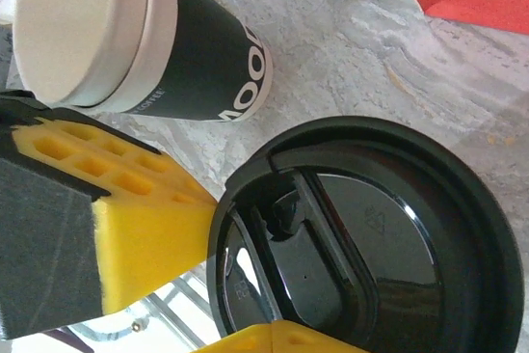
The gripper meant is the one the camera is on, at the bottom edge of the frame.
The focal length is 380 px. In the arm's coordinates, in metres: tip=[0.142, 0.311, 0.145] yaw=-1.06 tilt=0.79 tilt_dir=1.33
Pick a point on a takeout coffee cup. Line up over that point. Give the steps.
Takeout coffee cup: at (142, 53)
Going straight down, the gripper lands at: (418, 275)
Error right in the picture ≈ -0.078 m
Error up in the picture ≈ 0.101 m
Picture right, in the arm's axes = (cos(yaw), sin(yaw)) = (cos(-1.06), sin(-1.06)) = (0.489, -0.872)
Picture up, in the arm's axes = (-sin(yaw), cos(yaw)) = (0.872, 0.489)
Move = error right * picture right + error up * picture up = -0.078 * (0.489, -0.872) + 0.101 * (0.872, 0.489) = (0.050, 0.117) m
Target = tip + move = (0.142, 0.311) + (0.050, 0.117) = (0.192, 0.428) m
Length of the move = sqrt(0.050^2 + 0.117^2) = 0.127 m
Lined up before moving (within 0.02 m)? 0.127 >= 0.02, so no
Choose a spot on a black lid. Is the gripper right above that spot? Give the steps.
Black lid: at (363, 256)
Going straight down, the gripper lands at: (418, 275)
Error right in the picture ≈ 0.018 m (as if seen from straight overhead; perspective puts the point's pixel left of the landing spot)
Error up in the picture ≈ 0.021 m
Picture right, in the arm's axes = (cos(yaw), sin(yaw)) = (cos(-1.06), sin(-1.06)) = (0.489, -0.872)
Picture up, in the arm's axes = (-sin(yaw), cos(yaw)) = (0.872, 0.489)
Move = error right * picture right + error up * picture up = 0.018 * (0.489, -0.872) + 0.021 * (0.872, 0.489) = (0.027, -0.005) m
Target = tip + move = (0.142, 0.311) + (0.027, -0.005) = (0.169, 0.306) m
Length of the move = sqrt(0.027^2 + (-0.005)^2) = 0.027 m
Lined up (within 0.02 m)? 0.027 >= 0.02, so no
